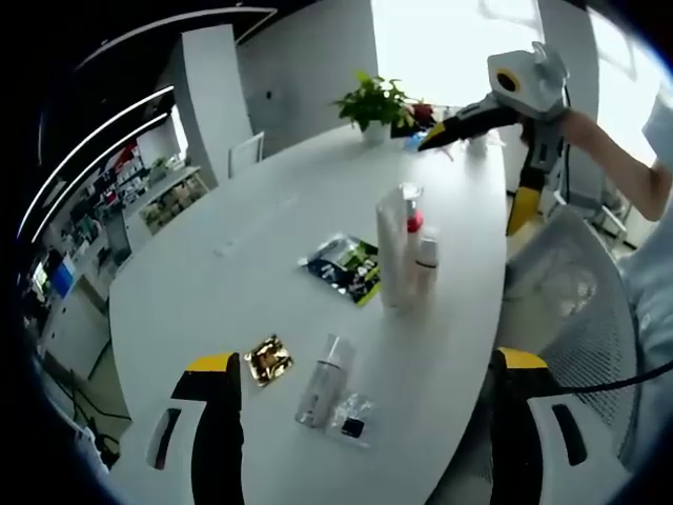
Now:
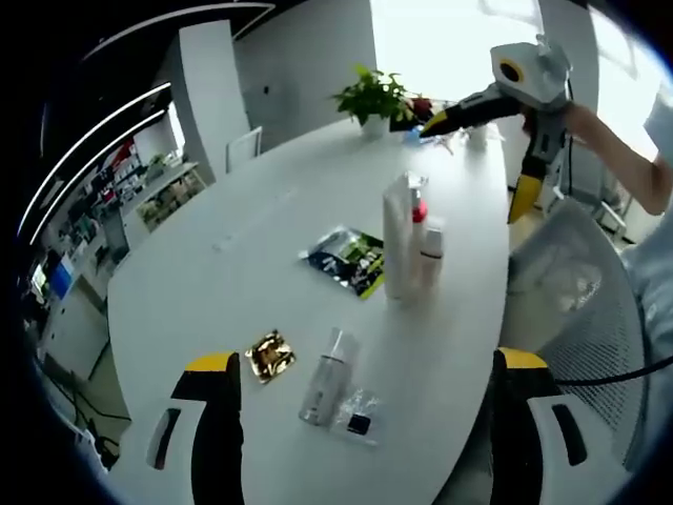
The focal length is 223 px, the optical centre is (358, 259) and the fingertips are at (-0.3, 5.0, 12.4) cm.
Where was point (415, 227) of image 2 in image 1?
[410, 237]
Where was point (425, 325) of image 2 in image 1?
[421, 332]
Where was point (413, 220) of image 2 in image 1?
[408, 230]
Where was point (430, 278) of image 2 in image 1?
[426, 285]
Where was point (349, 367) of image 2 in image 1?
[345, 372]
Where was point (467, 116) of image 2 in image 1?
[465, 126]
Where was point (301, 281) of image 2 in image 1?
[300, 288]
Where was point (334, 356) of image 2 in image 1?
[330, 361]
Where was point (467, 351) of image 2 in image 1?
[461, 358]
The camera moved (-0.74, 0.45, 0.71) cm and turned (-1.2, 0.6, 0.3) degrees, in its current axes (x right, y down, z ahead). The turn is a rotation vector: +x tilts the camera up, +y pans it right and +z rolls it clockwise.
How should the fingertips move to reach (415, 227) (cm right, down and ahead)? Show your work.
In image 1: (410, 237)
Lens distortion: small
Without the rotation = (410, 237) rotated by (1.2, -0.6, -0.3) degrees = (408, 232)
Shift in x = 408 - 415 = -7 px, too small to triangulate
Estimated depth ≈ 24.9 cm
Right of the camera ≈ 6.6 cm
Down from the camera ≈ -3.6 cm
Offset = (right, down, depth) - fingertips = (6.6, -3.6, 24.9) - (-0.3, 5.0, 12.4) = (6.9, -8.6, 12.5) cm
Between the fingers? no
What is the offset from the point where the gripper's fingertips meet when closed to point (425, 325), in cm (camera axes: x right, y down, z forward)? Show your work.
In image 1: (421, 332)
Lens distortion: small
Without the rotation = (421, 332) rotated by (1.2, -0.6, -0.3) degrees = (418, 326)
Shift in x = 418 - 425 = -7 px, too small to triangulate
Estimated depth ≈ 28.1 cm
Right of the camera ≈ 8.9 cm
Down from the camera ≈ 8.9 cm
Offset = (right, down, depth) - fingertips = (8.9, 8.9, 28.1) - (-0.3, 5.0, 12.4) = (9.2, 3.9, 15.7) cm
Between the fingers? no
